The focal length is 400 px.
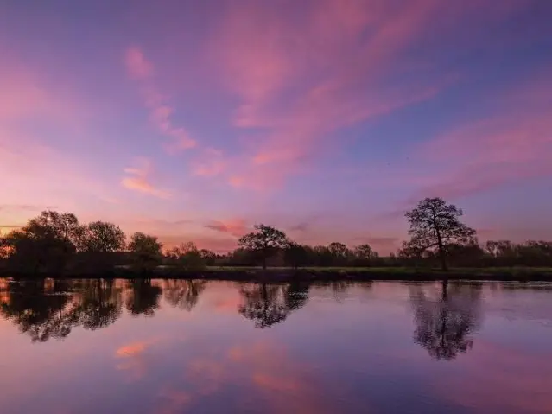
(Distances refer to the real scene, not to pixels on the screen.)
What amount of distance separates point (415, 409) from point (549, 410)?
152 inches

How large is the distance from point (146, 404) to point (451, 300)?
3250 centimetres

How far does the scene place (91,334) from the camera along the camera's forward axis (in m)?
22.1

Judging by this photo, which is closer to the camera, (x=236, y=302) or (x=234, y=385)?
(x=234, y=385)

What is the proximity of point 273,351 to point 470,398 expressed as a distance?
866cm

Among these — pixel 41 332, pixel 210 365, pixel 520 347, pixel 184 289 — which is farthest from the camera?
pixel 184 289

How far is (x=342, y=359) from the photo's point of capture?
54.6 ft

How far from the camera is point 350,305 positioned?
3475cm

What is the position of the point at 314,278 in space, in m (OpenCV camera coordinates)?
(7.32, 13.55, 75.56)

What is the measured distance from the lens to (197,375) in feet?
47.6

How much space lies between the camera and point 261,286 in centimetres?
6099

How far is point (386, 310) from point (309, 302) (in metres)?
8.08

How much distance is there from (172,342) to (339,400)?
35.6ft

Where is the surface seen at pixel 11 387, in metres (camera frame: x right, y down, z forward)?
(-8.77, 6.00, 13.32)

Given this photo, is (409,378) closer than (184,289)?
Yes

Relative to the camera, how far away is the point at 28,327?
24.7 m

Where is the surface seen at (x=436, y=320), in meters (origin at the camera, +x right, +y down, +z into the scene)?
(10.47, 7.40, 26.19)

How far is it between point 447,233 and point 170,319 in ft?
193

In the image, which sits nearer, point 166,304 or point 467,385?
point 467,385

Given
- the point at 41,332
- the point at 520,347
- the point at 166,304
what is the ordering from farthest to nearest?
the point at 166,304 → the point at 41,332 → the point at 520,347

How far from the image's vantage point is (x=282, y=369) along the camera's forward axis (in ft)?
50.2

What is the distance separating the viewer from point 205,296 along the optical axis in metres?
44.6

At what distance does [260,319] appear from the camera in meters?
28.1
